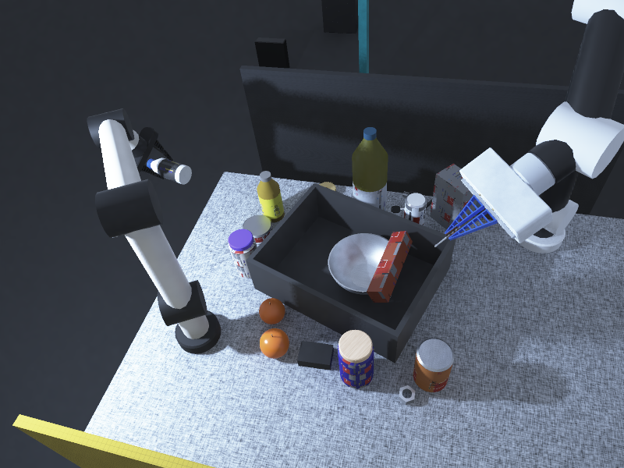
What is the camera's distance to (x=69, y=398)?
1.85 meters

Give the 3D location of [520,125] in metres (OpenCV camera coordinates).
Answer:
(0.635, -0.331, 1.477)

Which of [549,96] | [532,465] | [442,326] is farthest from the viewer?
[549,96]

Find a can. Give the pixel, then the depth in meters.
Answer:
(433,364), 0.959 meters

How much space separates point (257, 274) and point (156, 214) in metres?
0.41

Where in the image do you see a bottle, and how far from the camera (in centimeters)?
(270, 197), 131.3 centimeters

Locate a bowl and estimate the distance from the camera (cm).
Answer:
(356,260), 126.4 cm

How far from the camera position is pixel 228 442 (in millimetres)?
1004

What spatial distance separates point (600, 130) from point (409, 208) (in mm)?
533

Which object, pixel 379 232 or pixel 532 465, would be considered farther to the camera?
pixel 379 232

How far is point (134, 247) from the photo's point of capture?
2.844 ft

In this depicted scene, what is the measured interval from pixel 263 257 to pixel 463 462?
0.62 metres

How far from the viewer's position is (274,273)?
1125mm

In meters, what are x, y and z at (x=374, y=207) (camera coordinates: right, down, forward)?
(0.157, -0.068, 1.231)

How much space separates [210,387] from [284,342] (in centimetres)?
19.3

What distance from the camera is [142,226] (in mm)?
813

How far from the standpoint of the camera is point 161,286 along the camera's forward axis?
0.96 meters

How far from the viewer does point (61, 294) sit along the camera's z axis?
7.132 ft

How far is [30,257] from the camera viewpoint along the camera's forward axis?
2336 millimetres

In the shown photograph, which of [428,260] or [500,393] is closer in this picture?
[500,393]

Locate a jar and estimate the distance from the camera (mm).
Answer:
[356,359], 950 mm
